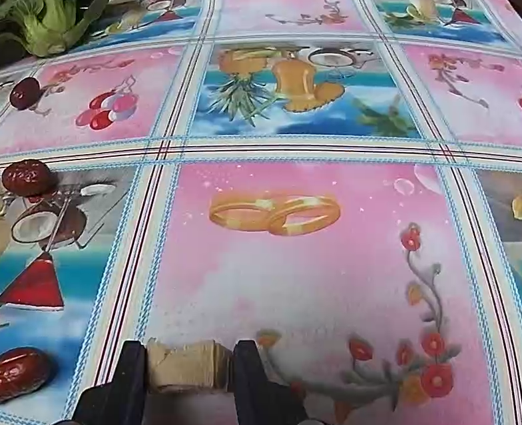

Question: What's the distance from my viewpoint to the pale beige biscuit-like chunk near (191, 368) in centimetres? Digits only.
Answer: 10.7

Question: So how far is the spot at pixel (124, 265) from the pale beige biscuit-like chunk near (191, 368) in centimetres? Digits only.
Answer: 6.4

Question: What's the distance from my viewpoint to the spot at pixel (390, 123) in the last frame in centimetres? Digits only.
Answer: 21.5

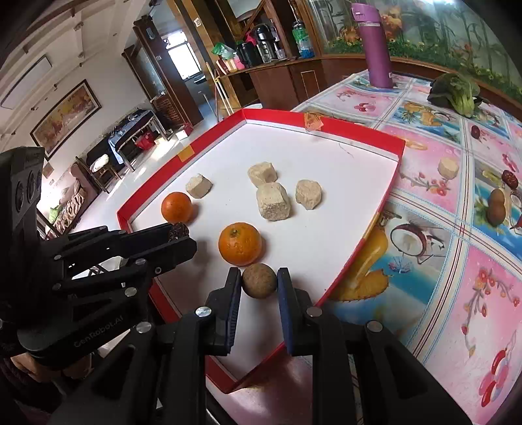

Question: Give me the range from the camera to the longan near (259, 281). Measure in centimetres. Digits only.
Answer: 11.2

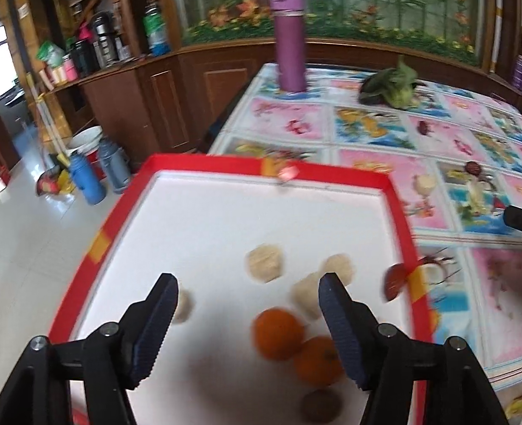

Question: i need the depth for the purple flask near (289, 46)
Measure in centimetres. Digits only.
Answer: 42.5

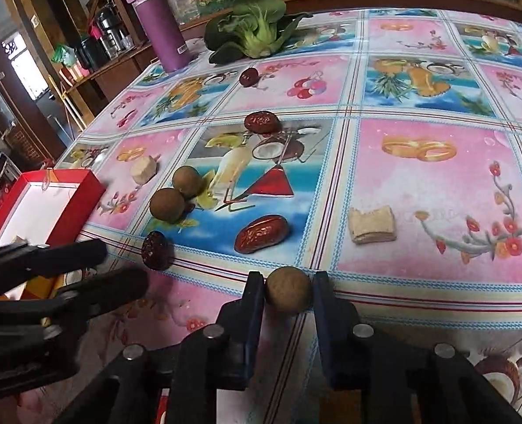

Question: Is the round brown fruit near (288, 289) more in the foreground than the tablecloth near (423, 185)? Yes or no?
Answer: Yes

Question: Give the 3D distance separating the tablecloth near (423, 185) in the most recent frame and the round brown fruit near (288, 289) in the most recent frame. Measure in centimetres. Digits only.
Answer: 10.3

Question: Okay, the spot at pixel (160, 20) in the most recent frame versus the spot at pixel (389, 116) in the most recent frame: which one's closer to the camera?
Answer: spot at pixel (389, 116) in the most recent frame

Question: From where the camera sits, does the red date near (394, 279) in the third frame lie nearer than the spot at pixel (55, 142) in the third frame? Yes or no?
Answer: Yes

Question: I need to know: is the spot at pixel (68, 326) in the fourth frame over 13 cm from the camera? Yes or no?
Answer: No

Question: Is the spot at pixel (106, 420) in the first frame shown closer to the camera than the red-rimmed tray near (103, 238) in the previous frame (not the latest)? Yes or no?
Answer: Yes

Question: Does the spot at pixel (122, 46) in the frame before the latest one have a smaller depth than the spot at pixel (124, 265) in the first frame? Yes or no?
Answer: No

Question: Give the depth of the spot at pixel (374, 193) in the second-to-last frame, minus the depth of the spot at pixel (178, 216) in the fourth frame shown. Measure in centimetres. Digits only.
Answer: 7.9

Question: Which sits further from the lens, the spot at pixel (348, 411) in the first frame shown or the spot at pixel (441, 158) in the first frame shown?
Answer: spot at pixel (441, 158) in the first frame shown

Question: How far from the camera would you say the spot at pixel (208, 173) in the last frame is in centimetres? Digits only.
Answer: 21.0

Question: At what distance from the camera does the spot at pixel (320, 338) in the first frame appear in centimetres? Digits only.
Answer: 13.2

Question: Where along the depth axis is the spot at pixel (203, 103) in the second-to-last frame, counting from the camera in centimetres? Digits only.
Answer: 138.4

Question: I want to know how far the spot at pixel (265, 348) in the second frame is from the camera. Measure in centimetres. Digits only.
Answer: 11.1

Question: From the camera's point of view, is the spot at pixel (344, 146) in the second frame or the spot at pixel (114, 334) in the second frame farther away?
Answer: spot at pixel (344, 146) in the second frame

